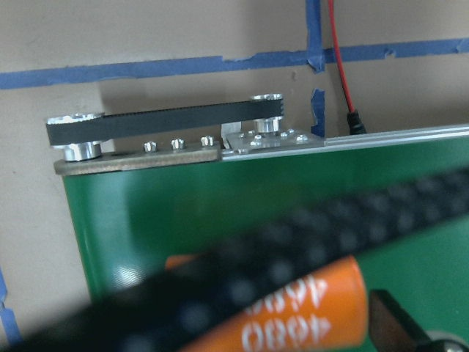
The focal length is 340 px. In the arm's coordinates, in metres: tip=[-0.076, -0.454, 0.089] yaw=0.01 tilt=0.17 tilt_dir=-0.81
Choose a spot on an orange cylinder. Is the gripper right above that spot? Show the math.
Orange cylinder: at (318, 312)
Where the gripper would land: (262, 299)
Gap right in the image ≈ 0.019 m
Gap up in the image ≈ 0.007 m (as if seen from straight overhead; perspective puts the point's pixel below the landing spot)
Image right, in the arm's axes = (cos(yaw), sin(yaw)) = (cos(0.01), sin(0.01)) = (1.000, 0.010)
Image up, in the arm's axes = (-sin(yaw), cos(yaw)) = (-0.010, 1.000)
Move = gap right · image right + gap up · image up = 0.019 · (1.000, 0.010) + 0.007 · (-0.010, 1.000) = (0.019, 0.007) m
Goal = tip + move = (-0.076, -0.454) + (0.019, 0.007) = (-0.057, -0.447) m
Distance to move = √(0.019² + 0.007²) = 0.02025 m
Lined up (within 0.02 m)? 0.02025 ≥ 0.02, so no
